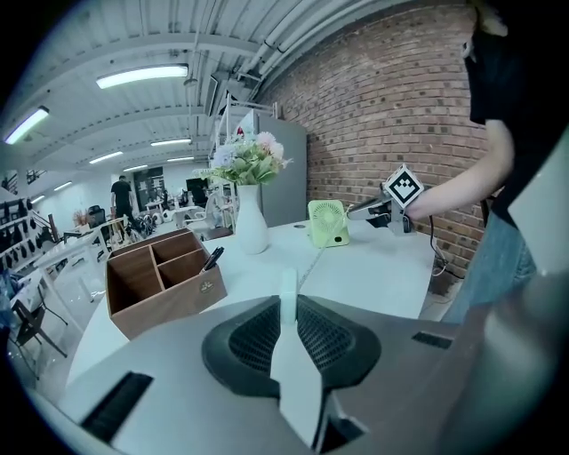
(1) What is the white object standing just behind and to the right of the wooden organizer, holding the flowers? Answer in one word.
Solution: Vase
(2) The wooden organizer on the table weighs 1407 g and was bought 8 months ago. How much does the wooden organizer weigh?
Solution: 1407 g
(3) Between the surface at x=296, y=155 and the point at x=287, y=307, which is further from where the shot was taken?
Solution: the surface at x=296, y=155
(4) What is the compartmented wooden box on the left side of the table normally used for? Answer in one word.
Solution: Storage
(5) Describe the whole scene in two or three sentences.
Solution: A gripper with dark, ridged fingers points over a white table that holds a wooden organizer, a white vase of flowers and a small green device. On the right, a person in a dark top and jeans reaches toward the table with another device bearing a black-and-white marker, in front of a brick wall. Behind them is a large, bright workspace with ceiling lights, more furniture and another person standing in the distance.
